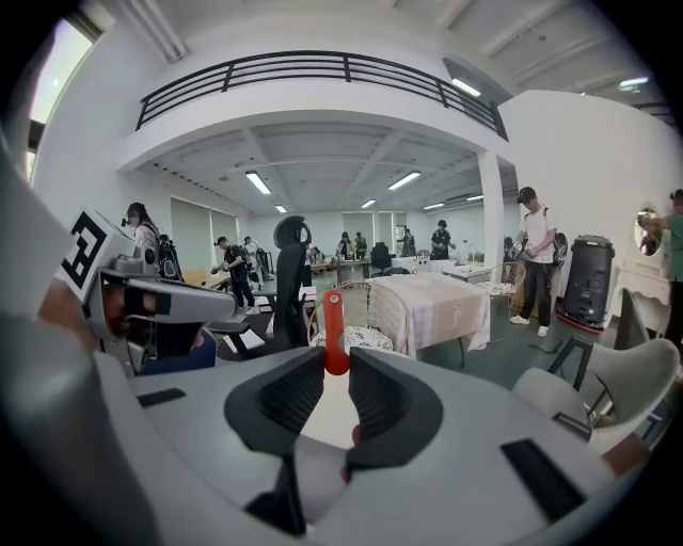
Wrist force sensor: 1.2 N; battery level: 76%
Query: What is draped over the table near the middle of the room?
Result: A light pinkish tablecloth is draped over the table.
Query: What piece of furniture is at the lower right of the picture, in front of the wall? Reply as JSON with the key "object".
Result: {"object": "chair"}
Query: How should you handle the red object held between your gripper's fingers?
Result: Keep a steady, gentle grip on it and move slowly so it doesn't slip out.
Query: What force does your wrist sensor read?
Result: 1.2 N
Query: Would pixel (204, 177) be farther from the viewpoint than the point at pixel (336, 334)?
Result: Yep.
